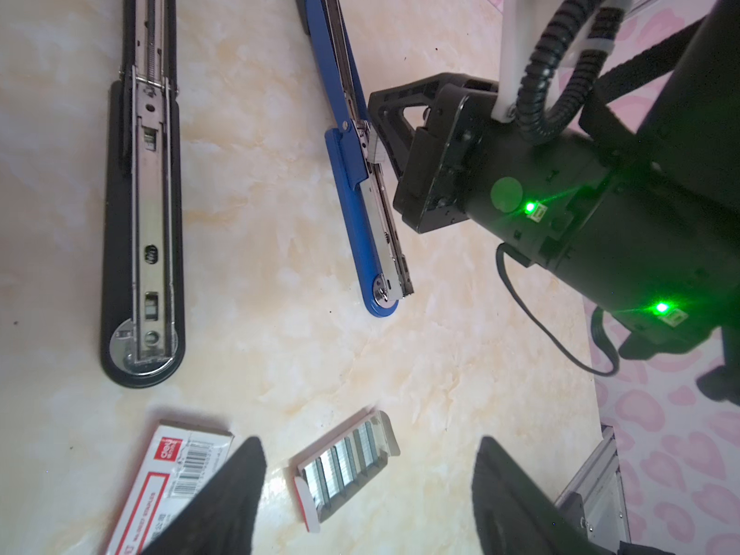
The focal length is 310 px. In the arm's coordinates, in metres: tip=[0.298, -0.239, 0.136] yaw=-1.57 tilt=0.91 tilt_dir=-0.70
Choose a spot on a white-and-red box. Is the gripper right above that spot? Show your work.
White-and-red box: pixel (186, 455)
Where the gripper would land: (232, 397)
Gap right in the image ≈ -0.024 m
Gap up in the image ≈ -0.023 m
Image right, in the arm's axes = (cos(yaw), sin(yaw)) = (cos(-1.57), sin(-1.57)) = (0.001, -1.000)
Image up, in the arm's axes = (-sin(yaw), cos(yaw)) = (1.000, 0.001)
Move = gap right × image right + gap up × image up = -0.024 × (0.001, -1.000) + (-0.023) × (1.000, 0.001) = (-0.023, 0.024) m
New position = tip + move = (0.298, -0.239) + (-0.023, 0.024) = (0.275, -0.215) m
Distance to move = √((-0.023)² + 0.024²) = 0.033 m
Lined up (within 0.02 m)? 0.033 ≥ 0.02, so no
